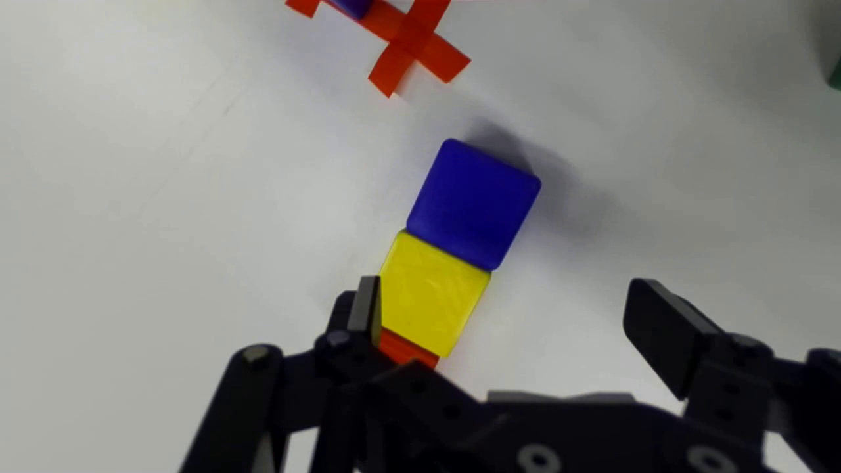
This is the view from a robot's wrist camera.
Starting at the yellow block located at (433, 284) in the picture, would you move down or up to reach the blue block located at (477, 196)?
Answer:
Up.
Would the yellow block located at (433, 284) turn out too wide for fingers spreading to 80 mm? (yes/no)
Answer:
No.
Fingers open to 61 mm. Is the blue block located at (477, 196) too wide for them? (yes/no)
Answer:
No.
